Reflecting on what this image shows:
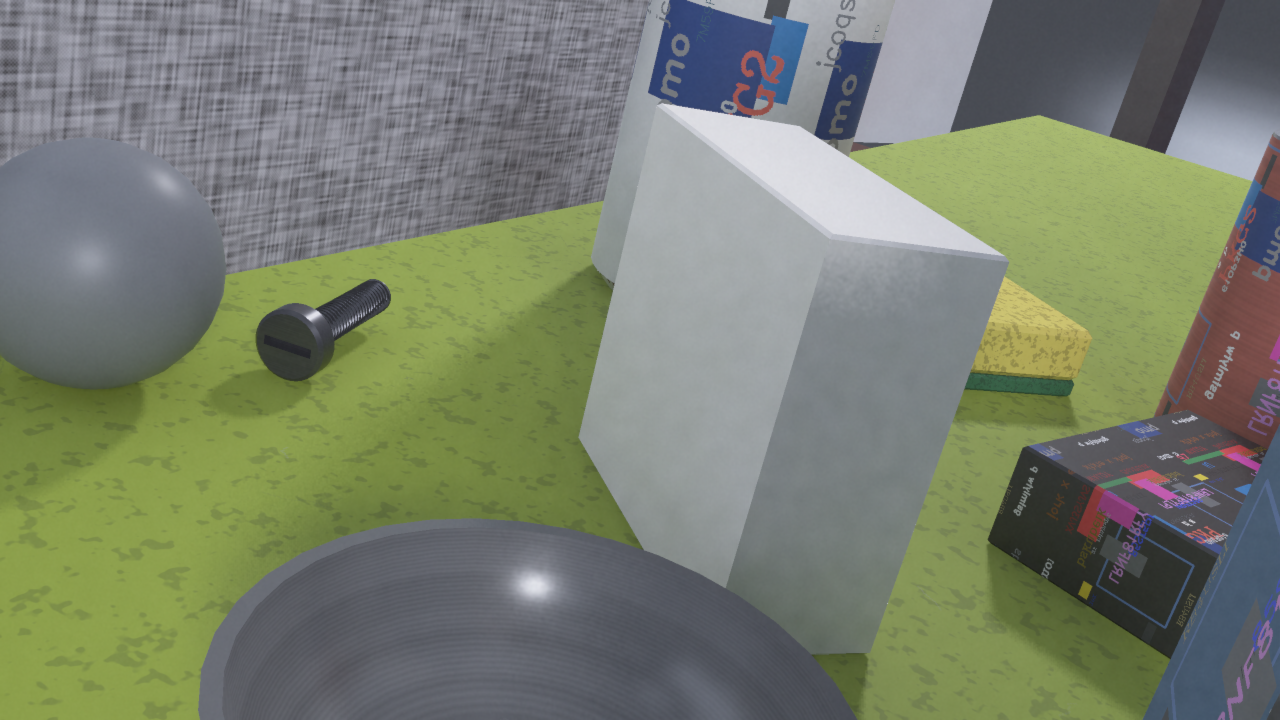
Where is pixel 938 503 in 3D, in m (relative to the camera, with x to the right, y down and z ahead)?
(0.081, 0.039, 0.344)

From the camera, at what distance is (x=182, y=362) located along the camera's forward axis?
0.318m

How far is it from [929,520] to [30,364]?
0.220 meters

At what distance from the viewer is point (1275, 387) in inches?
15.18

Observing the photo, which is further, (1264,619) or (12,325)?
(12,325)

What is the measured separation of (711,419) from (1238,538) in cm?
10.4

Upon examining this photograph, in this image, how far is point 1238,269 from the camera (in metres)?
0.397

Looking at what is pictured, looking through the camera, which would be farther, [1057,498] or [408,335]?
[408,335]

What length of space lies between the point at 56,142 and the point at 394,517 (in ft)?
0.365

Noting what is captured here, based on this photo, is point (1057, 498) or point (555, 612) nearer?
point (555, 612)

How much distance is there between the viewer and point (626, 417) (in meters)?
0.299

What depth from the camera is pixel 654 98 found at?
0.410 metres

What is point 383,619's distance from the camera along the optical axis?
213 mm

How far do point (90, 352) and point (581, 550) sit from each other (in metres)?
0.121

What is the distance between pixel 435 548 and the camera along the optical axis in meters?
0.220

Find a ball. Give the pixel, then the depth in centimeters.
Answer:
(103, 263), 26.4 centimeters

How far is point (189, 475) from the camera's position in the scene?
0.270m

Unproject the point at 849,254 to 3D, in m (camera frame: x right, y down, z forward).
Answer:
(0.037, -0.018, 0.222)
